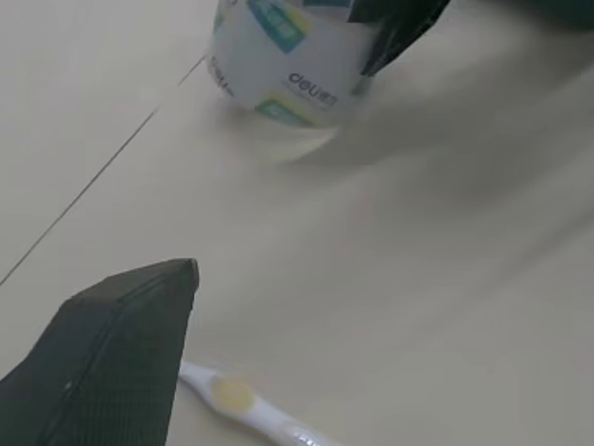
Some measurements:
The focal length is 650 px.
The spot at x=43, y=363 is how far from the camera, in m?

0.069 metres.

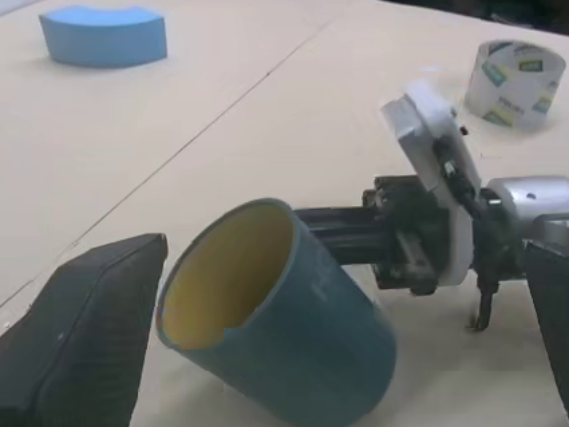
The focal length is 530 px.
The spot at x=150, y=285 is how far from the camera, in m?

0.094 metres.

